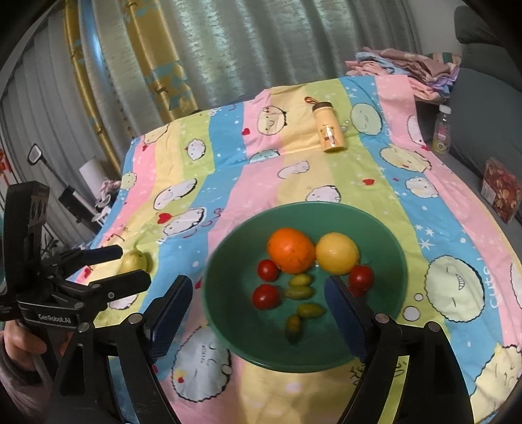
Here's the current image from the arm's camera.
Along the viewing direction, how far away is the yellow-green fruit near (x=134, y=259)?
Around 335 mm.
Along the viewing direction, how far away is the green bowl?
Around 204 mm.
Along the viewing direction, how far away is the orange near (x=289, y=248)?
Around 235 mm.
Along the viewing direction, how far away is the yellow citrus fruit near (x=338, y=255)?
Around 224 mm.
